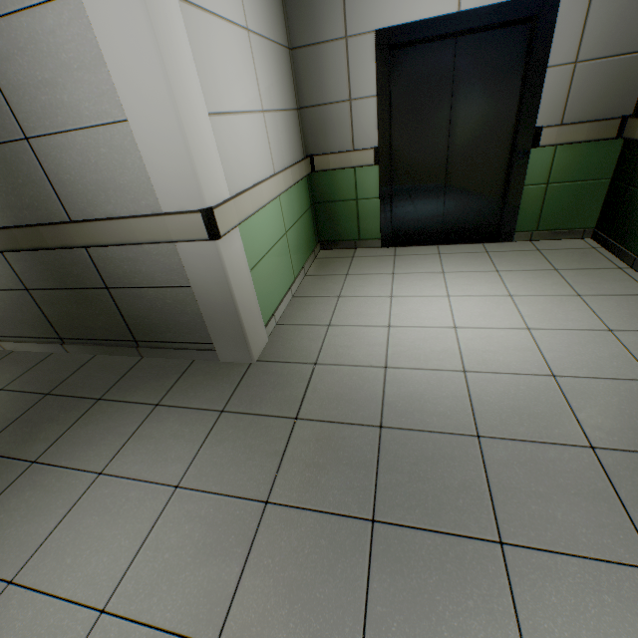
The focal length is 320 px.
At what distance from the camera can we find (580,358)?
2.03 m

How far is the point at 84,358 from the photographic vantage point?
2797 mm

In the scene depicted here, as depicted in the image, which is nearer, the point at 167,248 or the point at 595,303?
the point at 167,248

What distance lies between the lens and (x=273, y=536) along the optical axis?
1.39 meters

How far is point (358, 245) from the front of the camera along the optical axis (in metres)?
4.14

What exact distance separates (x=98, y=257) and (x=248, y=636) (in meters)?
2.30

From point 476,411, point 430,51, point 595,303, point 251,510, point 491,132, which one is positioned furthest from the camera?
point 491,132

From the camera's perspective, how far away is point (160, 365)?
8.40 feet

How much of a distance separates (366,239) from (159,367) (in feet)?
9.23

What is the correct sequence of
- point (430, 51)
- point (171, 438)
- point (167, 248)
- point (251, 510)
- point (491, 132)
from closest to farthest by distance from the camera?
point (251, 510) < point (171, 438) < point (167, 248) < point (430, 51) < point (491, 132)

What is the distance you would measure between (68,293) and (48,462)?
1.26 metres

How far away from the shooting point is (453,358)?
219 cm

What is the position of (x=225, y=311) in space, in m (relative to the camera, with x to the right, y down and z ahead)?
(-0.64, -0.05, 2.21)

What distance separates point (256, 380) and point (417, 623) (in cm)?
153

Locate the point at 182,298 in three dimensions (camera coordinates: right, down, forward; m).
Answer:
(-0.96, -0.14, 2.26)

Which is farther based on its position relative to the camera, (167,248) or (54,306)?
(54,306)

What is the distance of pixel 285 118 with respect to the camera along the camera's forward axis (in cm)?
306

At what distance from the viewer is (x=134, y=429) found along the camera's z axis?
6.63ft

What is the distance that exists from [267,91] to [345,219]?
168 cm

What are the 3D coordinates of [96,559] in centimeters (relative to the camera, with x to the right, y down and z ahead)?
(-98, 106, 140)

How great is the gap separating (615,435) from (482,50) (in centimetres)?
338

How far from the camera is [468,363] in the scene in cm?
213

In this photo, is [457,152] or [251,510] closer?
[251,510]
